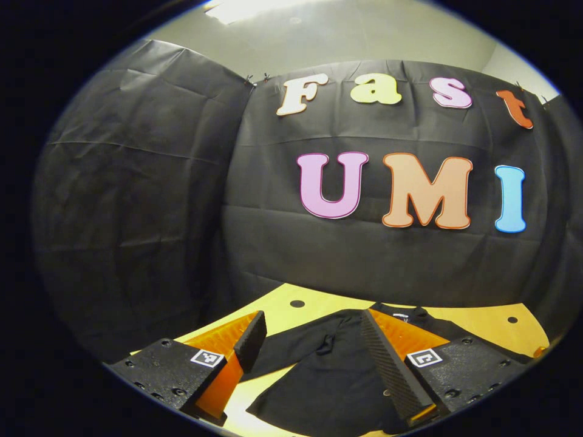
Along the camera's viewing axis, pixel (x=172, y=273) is 0.684 metres out.
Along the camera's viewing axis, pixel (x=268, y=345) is 0.375 metres out.
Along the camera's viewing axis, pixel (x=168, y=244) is 0.682 metres out.
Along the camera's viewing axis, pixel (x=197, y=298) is 0.788 metres out.
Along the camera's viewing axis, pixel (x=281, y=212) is 0.856 metres out.
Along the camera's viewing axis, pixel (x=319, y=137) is 0.754 metres out.
